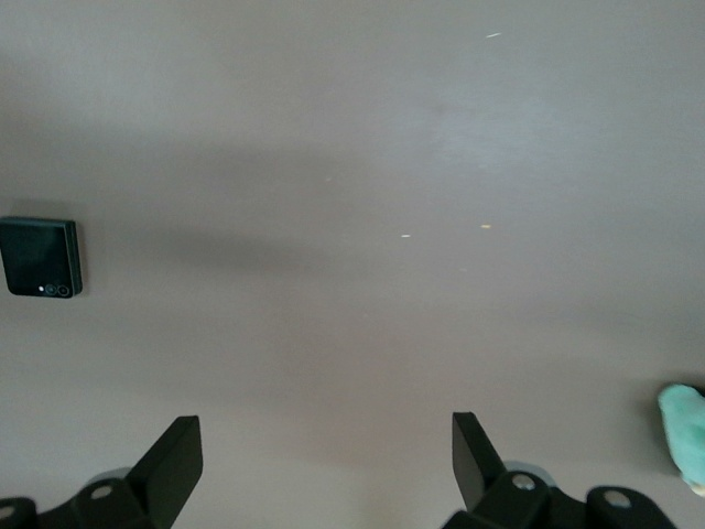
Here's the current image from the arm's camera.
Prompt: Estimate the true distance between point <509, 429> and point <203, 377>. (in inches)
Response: 14.4 in

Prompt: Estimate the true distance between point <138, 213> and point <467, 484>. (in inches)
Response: 16.6 in

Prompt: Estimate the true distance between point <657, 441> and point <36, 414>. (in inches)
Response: 29.4 in

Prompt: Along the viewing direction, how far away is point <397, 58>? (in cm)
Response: 39.4 cm

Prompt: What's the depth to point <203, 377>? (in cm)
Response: 49.2 cm

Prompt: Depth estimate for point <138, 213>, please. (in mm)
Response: 439 mm

